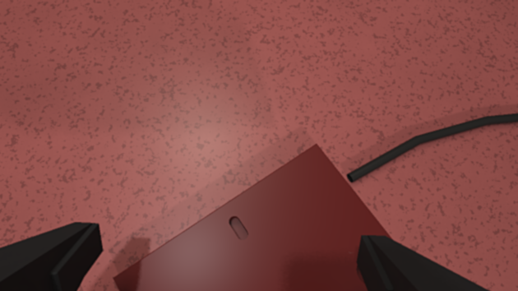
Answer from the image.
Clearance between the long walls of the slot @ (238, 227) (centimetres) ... 0.6
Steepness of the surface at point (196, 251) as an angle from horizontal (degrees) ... 0
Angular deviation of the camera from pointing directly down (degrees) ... 21
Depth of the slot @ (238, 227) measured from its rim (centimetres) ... 0.6
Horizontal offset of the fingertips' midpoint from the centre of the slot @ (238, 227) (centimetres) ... 1.1
